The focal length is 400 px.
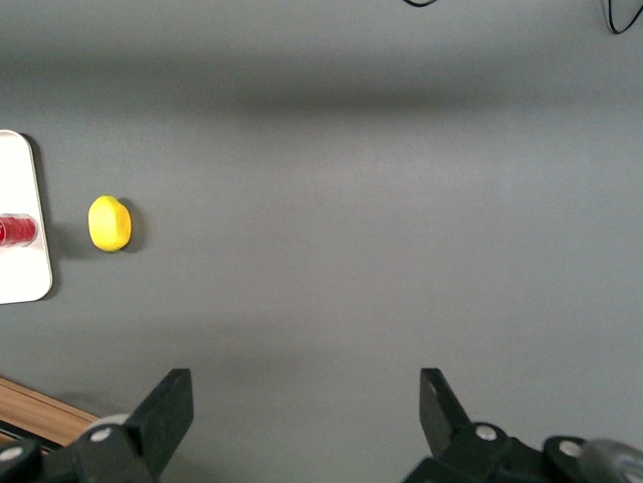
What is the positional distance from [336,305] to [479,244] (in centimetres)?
23.2

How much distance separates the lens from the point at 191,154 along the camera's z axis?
57.6 centimetres

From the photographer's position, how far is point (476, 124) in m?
0.573

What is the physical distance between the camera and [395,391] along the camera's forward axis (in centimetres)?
62.1

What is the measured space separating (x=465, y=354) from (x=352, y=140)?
1.206 feet

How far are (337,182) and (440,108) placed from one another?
0.594ft

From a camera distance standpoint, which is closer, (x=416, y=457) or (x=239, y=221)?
(x=239, y=221)

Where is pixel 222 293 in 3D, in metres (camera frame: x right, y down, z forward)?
(-0.158, 0.082, 0.599)

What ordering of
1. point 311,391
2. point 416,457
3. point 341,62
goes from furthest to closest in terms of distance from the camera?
point 416,457 → point 311,391 → point 341,62

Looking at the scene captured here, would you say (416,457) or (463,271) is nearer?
(463,271)

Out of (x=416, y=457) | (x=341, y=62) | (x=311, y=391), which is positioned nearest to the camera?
(x=341, y=62)

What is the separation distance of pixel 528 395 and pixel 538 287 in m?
0.173

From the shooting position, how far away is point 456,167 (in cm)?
57.9

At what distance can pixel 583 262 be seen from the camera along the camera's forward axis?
23.62 inches

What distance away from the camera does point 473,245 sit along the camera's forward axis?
593mm

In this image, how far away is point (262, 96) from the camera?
56.7 cm

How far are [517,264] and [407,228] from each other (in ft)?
0.572

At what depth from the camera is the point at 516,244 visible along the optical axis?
593mm

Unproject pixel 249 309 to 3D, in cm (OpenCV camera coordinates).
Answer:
(-11.8, 10.7, 60.2)

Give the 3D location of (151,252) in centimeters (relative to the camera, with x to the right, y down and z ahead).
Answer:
(-26.0, 2.0, 59.0)

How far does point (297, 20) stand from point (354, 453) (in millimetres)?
652

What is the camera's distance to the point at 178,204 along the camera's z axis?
58.3cm
